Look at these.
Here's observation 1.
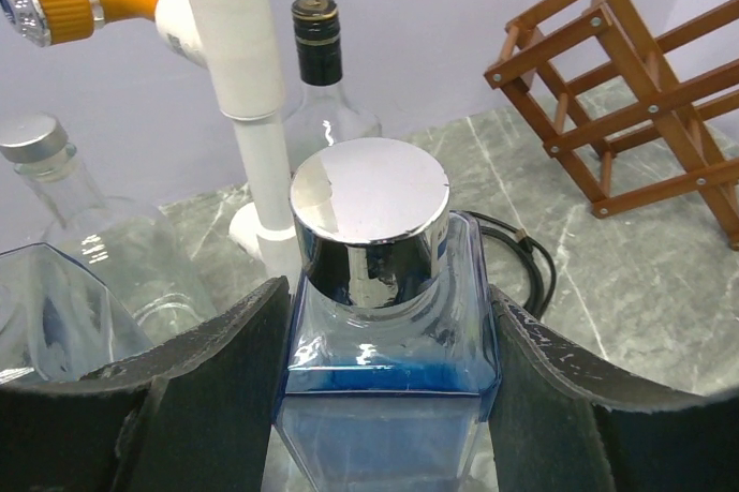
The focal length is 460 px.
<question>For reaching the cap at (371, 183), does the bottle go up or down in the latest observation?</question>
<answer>Up.</answer>
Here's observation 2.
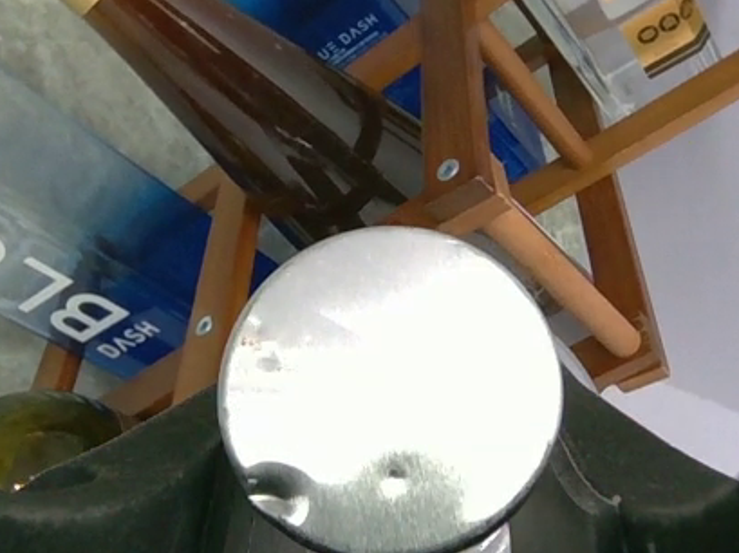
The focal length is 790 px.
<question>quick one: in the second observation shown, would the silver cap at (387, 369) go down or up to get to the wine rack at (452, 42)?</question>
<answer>Up.</answer>
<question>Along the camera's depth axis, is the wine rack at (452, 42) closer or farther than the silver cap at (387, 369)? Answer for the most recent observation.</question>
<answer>Farther.</answer>
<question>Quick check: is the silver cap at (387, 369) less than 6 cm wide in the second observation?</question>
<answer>Yes.</answer>
